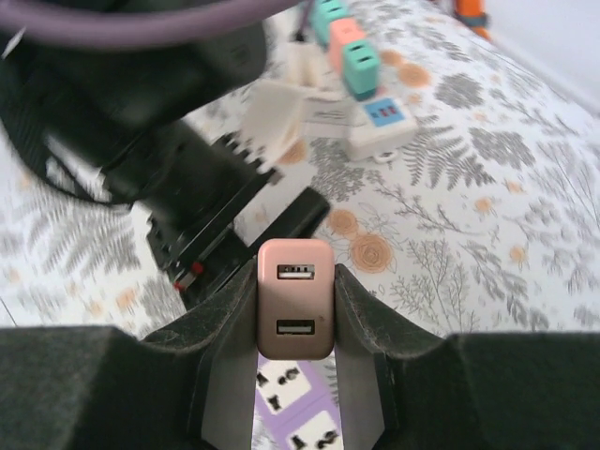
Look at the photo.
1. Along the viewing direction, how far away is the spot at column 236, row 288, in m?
Roughly 0.109 m from the viewpoint.
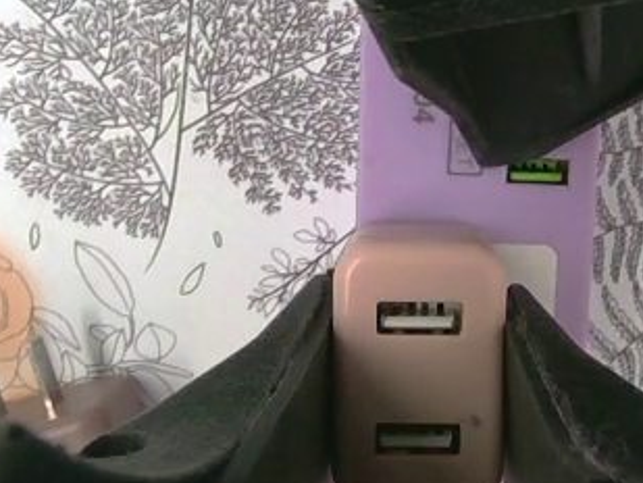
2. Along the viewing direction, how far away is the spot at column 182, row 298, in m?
Roughly 0.200 m from the viewpoint.
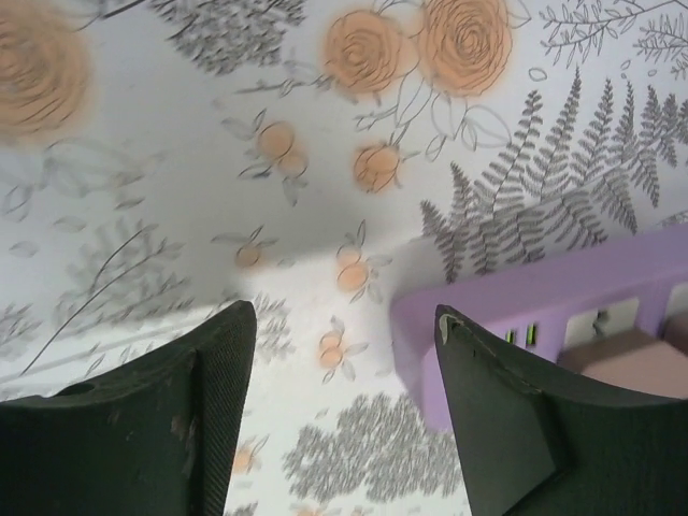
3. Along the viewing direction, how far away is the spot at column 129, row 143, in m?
Roughly 0.131 m from the viewpoint.
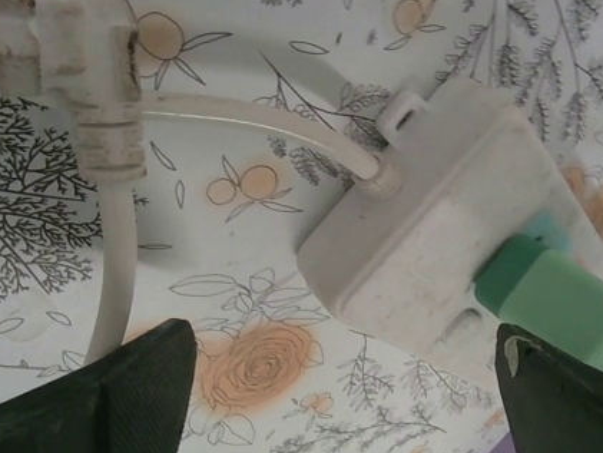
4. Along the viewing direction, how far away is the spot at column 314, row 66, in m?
Roughly 0.148 m from the viewpoint.
